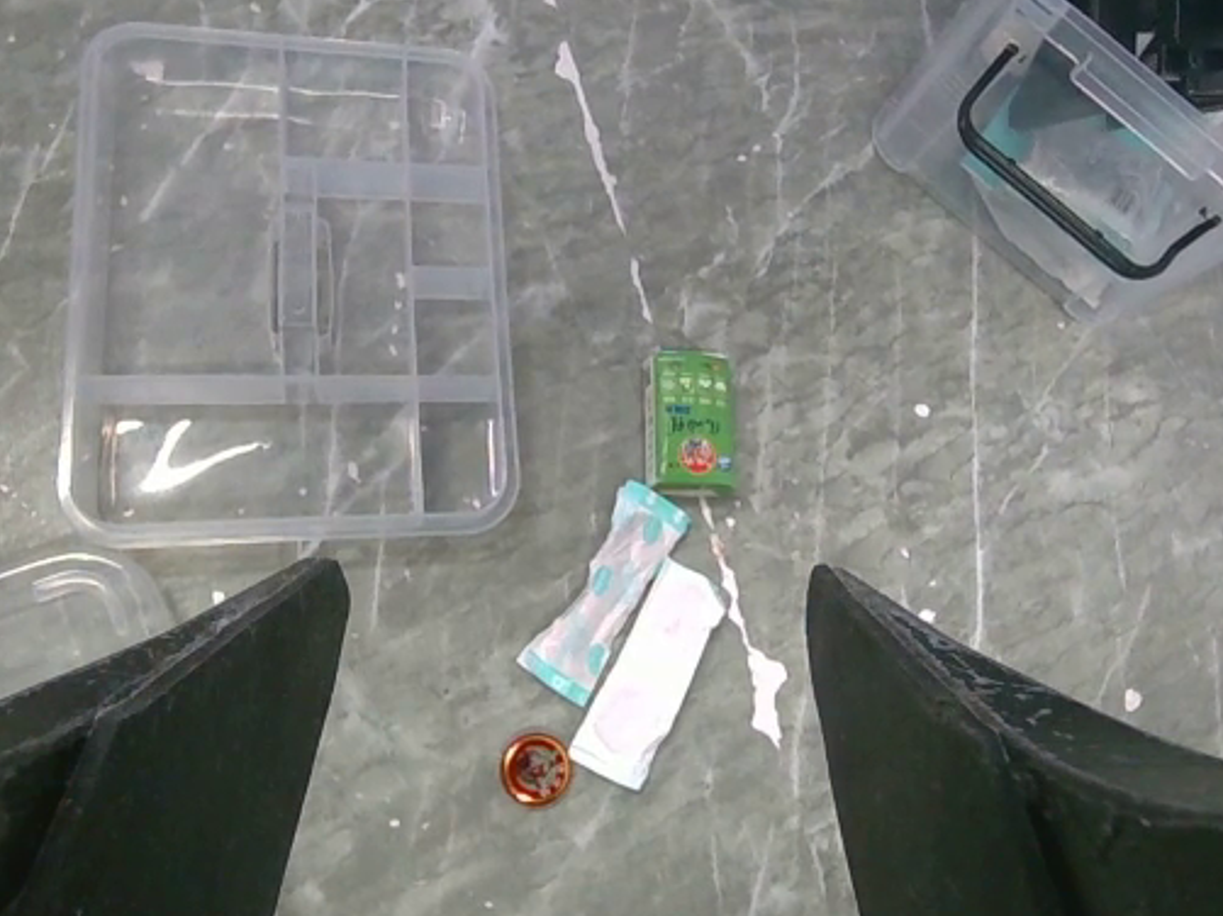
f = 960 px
**Question:** Length of the small green carton?
A. 5.9 centimetres
B. 28.0 centimetres
C. 12.8 centimetres
**Answer:** A

**Question:** I want to know how far the small green carton is from the camera.
A. 69.5 centimetres
B. 38.0 centimetres
**Answer:** B

**Question:** What would you say the width of the small green carton is?
A. 2.4 centimetres
B. 1.6 centimetres
C. 3.6 centimetres
**Answer:** C

